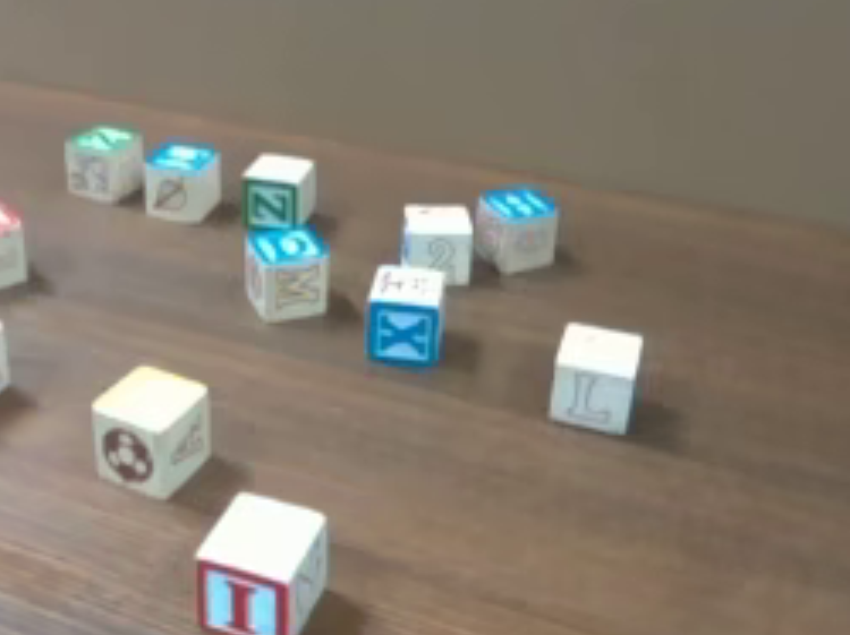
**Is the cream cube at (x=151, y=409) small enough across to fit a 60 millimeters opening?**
Yes

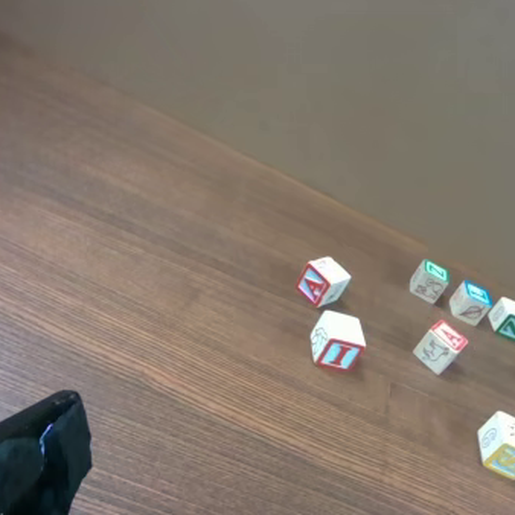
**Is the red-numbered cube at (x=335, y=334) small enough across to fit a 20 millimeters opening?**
No

